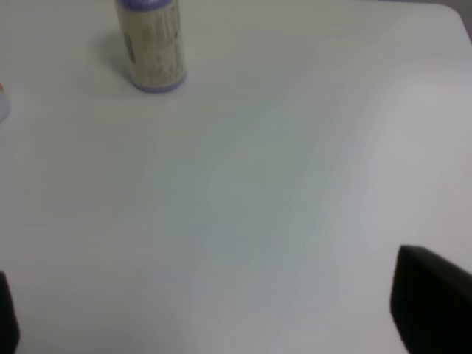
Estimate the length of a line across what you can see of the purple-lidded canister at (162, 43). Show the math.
True span ≈ 6.0 cm
Edge pixels: (126, 47), (182, 41)
Span in pixels = √((182 - 126)² + (47 - 41)²) = 56 px
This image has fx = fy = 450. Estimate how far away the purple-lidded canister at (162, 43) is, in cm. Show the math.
Distance = focal length · true span / span in pixels = 450 · 6.0 / 56 = 48.2 cm
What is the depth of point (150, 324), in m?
0.36
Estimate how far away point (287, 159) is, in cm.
46.2
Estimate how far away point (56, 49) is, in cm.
55.3
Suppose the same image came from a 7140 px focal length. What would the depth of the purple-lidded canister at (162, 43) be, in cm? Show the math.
Distance = focal length · true span / span in pixels = 7140 · 6.0 / 56 = 765.0 cm
